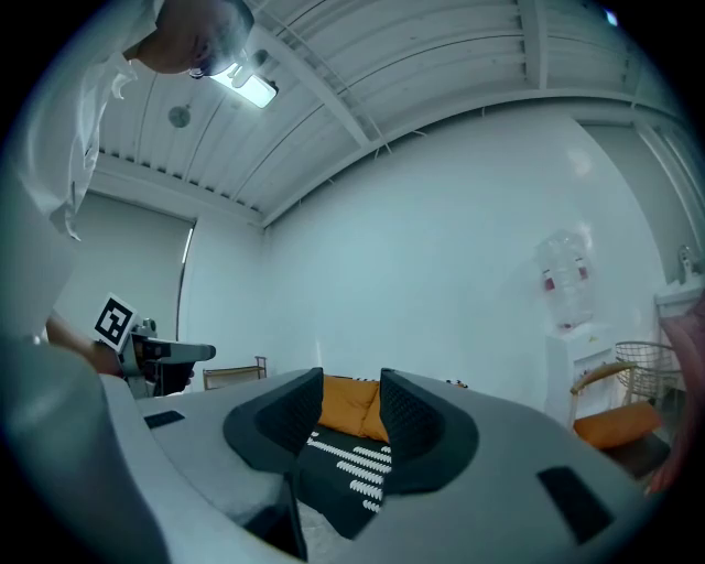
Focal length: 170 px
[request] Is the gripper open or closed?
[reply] Open
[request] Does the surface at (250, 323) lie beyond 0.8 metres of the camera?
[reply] yes
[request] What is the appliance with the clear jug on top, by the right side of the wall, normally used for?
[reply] Dispensing drinking water
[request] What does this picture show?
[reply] A fisheye view past a gripper's dark jaws into a white-walled room with orange cushions, a water dispenser and a person on the left holding a device with a square black-and-white marker.
